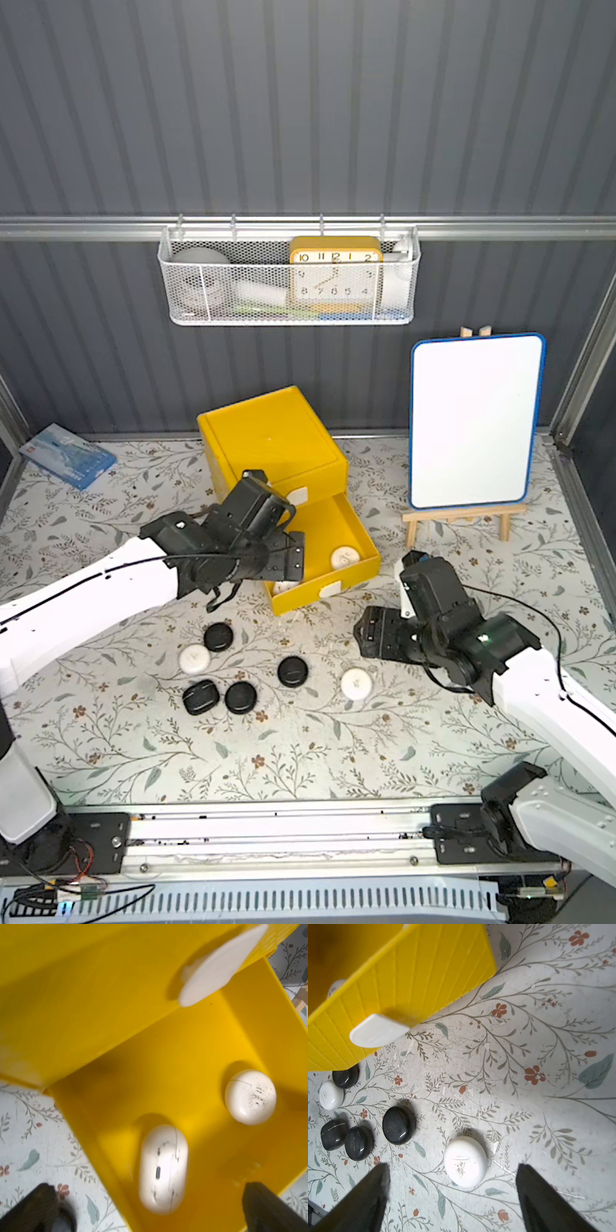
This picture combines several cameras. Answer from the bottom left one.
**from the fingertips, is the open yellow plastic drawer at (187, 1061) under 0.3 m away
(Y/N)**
Y

